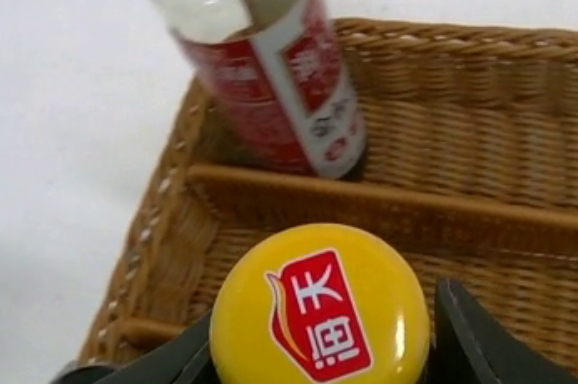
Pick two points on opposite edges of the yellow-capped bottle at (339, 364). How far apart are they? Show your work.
True size ≈ 3.2 cm
Edge pixels: (221, 379), (428, 353)
Size in pixels = √((428 - 221)² + (379 - 353)²) = 209 px
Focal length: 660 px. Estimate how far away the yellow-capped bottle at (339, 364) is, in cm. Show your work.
Depth = focal length · true size / size in pixels = 660 · 3.2 / 209 = 10.1 cm
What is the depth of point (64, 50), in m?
0.493
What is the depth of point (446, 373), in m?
0.123
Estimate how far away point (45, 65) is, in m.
0.489
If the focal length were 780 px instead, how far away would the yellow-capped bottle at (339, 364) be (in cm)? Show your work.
Depth = focal length · true size / size in pixels = 780 · 3.2 / 209 = 11.9 cm
